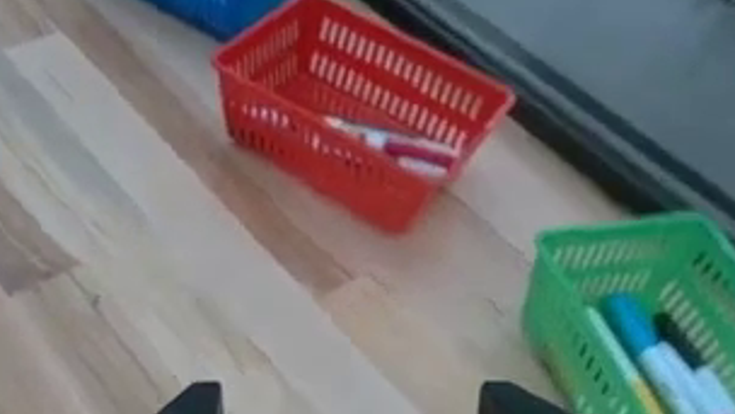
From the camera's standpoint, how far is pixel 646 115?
7.438 feet

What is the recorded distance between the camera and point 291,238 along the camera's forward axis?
1.447 ft

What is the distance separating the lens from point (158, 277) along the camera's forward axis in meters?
0.400

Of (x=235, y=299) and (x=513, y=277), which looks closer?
(x=235, y=299)

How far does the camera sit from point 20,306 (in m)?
0.365

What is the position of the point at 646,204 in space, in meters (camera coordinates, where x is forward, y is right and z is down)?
(0.523, 0.175, 0.000)

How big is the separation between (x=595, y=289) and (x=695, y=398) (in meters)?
0.076

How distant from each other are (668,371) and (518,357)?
7.8 cm

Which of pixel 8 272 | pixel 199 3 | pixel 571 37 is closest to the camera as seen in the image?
pixel 8 272

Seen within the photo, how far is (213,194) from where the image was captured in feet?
1.477

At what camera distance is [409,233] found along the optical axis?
18.41 inches

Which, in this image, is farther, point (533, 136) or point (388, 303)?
point (533, 136)

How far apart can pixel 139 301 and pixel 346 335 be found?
0.355 feet

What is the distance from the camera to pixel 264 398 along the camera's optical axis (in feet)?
1.200

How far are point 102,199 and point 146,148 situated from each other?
49 millimetres

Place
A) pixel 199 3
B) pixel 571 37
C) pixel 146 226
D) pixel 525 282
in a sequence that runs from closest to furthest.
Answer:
pixel 146 226 < pixel 525 282 < pixel 199 3 < pixel 571 37

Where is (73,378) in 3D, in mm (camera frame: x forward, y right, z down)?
(346, -137, 79)

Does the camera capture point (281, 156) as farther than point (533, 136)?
No

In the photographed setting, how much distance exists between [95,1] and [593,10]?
89.80 inches

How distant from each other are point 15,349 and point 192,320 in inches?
3.38

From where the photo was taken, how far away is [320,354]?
0.392 m

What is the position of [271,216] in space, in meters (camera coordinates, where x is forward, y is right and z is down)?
(0.449, -0.056, 0.006)

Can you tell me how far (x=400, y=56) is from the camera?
0.512m
